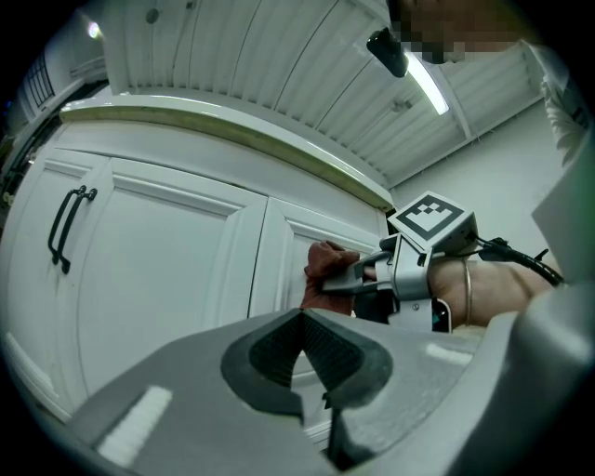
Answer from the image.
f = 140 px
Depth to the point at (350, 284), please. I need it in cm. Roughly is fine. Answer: The point at (350, 284) appears at a camera distance of 15cm.
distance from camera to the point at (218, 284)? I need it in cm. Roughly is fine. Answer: The picture puts the point at (218, 284) at a depth of 15cm.
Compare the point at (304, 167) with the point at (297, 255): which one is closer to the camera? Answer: When the point at (304, 167) and the point at (297, 255) are compared by distance to the camera, the closer is the point at (297, 255).
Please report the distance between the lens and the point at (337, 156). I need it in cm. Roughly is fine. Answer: From where the picture was taken, the point at (337, 156) is about 212cm away.
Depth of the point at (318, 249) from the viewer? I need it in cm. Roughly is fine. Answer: Judging by eye, the point at (318, 249) is 17cm from the camera.
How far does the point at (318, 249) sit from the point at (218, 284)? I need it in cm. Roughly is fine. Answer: The vector from the point at (218, 284) to the point at (318, 249) has a length of 13cm.
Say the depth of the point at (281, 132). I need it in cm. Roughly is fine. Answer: The scene depth at the point at (281, 132) is 23cm.
